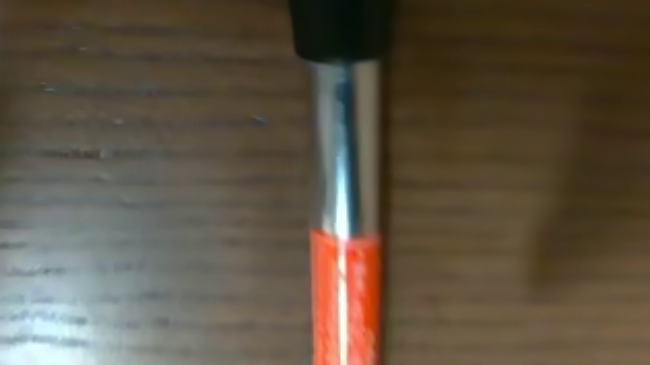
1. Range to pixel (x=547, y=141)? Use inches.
Around 4.2 in
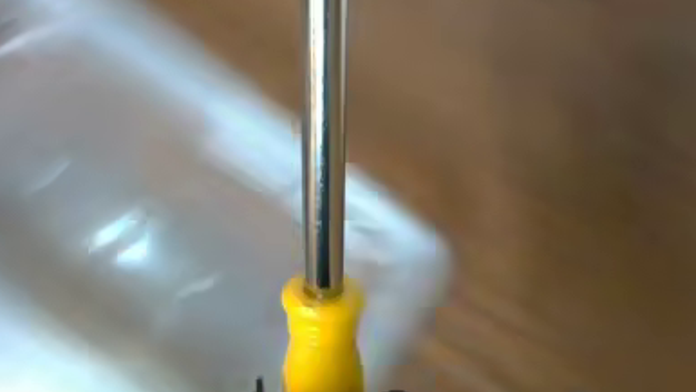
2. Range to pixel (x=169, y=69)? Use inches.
Around 15.1 in
